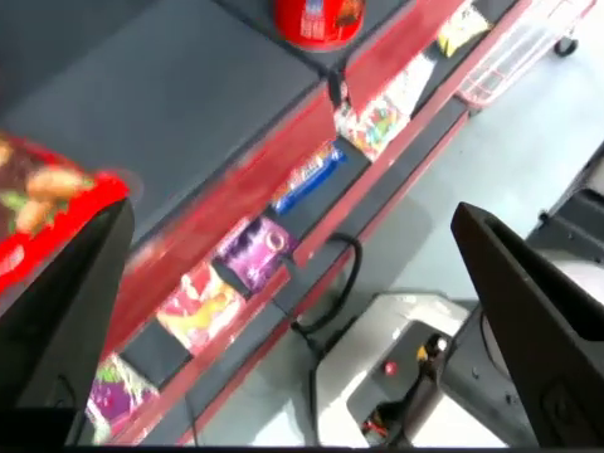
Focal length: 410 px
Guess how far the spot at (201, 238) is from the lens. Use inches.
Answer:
10 inches.
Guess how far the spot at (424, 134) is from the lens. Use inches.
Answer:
52 inches.
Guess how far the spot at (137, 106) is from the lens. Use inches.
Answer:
11 inches.
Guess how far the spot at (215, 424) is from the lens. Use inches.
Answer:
40 inches.
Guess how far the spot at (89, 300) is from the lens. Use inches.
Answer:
4 inches.
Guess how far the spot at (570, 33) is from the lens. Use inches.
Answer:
61 inches.
